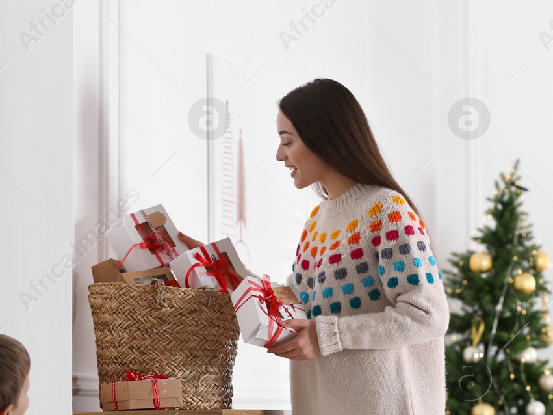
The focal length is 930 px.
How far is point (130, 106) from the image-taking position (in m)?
2.90

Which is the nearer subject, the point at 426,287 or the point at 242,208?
the point at 426,287

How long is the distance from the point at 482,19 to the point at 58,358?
381 centimetres

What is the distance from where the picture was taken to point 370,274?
211cm

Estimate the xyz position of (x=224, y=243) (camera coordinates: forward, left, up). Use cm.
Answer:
(243, 13, -9)

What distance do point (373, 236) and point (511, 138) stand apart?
3265 millimetres

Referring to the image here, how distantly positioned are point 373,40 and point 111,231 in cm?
298

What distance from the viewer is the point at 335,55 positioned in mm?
4603

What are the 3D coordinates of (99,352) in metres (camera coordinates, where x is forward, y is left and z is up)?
(2.34, 0.44, -0.36)

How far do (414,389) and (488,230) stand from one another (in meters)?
2.48

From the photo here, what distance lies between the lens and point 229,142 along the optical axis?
3.46 metres

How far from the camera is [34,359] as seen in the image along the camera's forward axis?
2.04 m

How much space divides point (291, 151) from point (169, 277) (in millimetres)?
471

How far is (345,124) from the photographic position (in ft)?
7.42

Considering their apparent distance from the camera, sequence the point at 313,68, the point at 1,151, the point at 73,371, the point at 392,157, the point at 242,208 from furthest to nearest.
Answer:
the point at 392,157
the point at 313,68
the point at 242,208
the point at 73,371
the point at 1,151

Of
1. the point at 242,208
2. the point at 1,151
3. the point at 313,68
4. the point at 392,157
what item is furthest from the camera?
the point at 392,157

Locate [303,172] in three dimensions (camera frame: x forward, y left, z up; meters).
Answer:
(2.30, -0.07, 0.09)

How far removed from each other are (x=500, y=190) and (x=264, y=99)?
4.55ft

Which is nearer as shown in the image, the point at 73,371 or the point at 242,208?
the point at 73,371

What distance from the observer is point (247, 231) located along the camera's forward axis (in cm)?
359

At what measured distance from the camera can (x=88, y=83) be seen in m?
2.73

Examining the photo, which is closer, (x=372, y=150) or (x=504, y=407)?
(x=372, y=150)

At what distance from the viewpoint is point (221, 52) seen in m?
3.51
